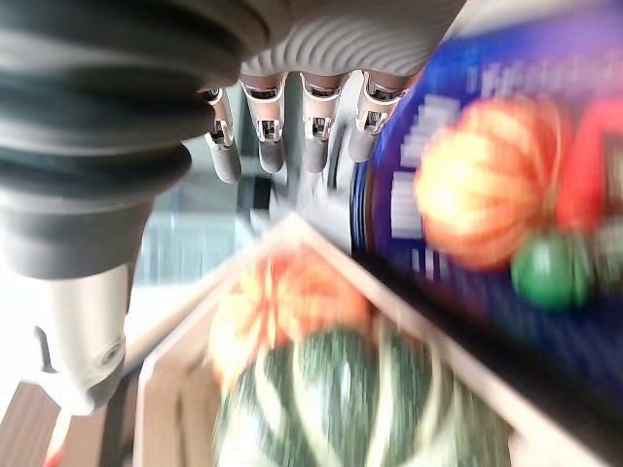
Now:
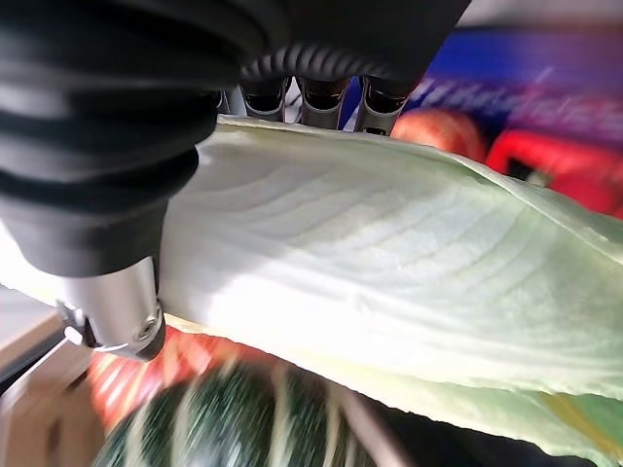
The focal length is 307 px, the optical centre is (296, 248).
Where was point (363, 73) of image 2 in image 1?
on the gripper
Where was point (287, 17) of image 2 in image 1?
on the gripper
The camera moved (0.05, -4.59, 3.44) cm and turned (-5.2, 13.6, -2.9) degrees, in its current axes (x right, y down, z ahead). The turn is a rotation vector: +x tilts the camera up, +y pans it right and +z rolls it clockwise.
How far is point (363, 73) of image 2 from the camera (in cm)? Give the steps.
Match in image 1: it moves with the camera, so can't triangulate
Depth ≈ 8.8 cm
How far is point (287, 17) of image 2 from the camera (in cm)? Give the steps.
Match in image 1: it moves with the camera, so can't triangulate
Depth ≈ 5.8 cm
